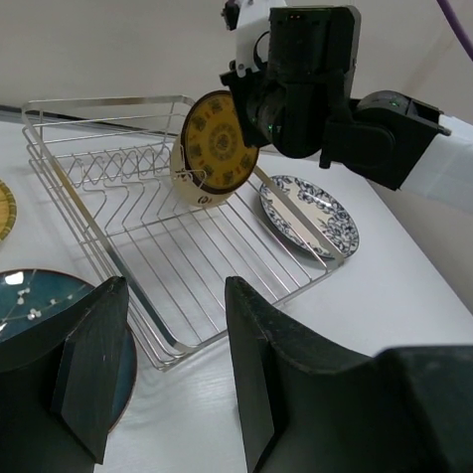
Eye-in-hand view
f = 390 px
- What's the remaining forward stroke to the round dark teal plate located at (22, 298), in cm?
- Something like 14.5 cm.
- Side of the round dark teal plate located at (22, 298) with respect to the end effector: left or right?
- Left, as far as I can tell.
